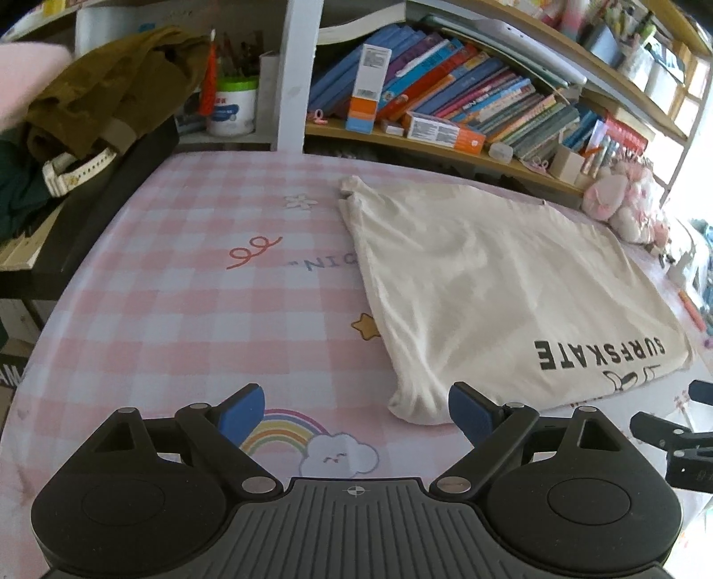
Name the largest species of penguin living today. The emperor penguin
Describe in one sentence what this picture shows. A robot gripper is in front of a table with a pink checked cover, where a cream piece of clothing with dark lettering lies below shelves of books and other items.
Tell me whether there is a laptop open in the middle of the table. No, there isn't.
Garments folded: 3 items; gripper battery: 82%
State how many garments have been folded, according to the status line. 3 items
Please tell me the depth of the cream T-shirt at (x=499, y=285) as seen from the camera. (Unit: metres) Return JSON. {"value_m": 0.309}
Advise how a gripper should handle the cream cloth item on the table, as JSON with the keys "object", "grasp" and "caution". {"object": "cream cloth item", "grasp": "pinch a raised fold or edge of the fabric", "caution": "lift slowly so it does not catch or drag the table cover"}
